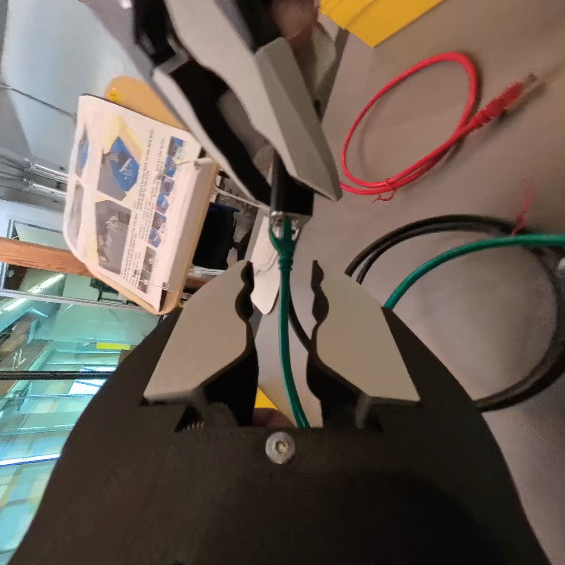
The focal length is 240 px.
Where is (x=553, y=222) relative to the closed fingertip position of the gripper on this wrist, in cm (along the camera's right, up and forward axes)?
(17.1, 2.7, 0.7)

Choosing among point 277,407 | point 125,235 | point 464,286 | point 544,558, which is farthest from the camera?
point 125,235

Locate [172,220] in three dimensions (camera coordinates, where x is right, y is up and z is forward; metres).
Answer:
(-0.170, 0.096, 0.365)

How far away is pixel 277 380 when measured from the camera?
374 mm

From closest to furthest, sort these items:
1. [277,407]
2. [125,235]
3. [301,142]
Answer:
[301,142], [277,407], [125,235]

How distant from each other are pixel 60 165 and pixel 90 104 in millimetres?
4288

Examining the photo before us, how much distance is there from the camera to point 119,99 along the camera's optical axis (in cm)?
36.9

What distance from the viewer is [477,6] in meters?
0.218

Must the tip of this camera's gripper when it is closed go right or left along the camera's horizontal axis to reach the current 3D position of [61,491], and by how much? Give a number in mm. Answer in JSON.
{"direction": "left", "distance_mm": 43}

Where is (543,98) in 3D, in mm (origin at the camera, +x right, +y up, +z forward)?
(182, 128, 165)

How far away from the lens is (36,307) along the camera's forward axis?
4087 mm

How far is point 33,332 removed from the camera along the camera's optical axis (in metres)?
4.186

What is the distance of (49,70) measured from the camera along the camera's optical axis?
309.0 centimetres

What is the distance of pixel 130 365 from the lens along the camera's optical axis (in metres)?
0.070

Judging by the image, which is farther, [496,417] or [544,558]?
[496,417]

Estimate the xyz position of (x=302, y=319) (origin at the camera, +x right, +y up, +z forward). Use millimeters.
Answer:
(30, -55, 349)

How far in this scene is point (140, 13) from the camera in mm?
100

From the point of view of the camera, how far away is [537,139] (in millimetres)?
164

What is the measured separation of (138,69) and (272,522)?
0.203m

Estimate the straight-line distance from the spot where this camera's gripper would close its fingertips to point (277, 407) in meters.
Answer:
0.297

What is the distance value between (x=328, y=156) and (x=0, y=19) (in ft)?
16.922

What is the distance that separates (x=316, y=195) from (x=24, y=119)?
4.791 meters

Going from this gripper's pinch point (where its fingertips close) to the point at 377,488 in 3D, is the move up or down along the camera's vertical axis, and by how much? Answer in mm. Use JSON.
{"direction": "down", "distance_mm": 48}

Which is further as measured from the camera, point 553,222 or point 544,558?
point 553,222

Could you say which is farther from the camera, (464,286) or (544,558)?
(464,286)

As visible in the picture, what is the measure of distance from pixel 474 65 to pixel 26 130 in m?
4.925

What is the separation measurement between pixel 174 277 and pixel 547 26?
1.491ft
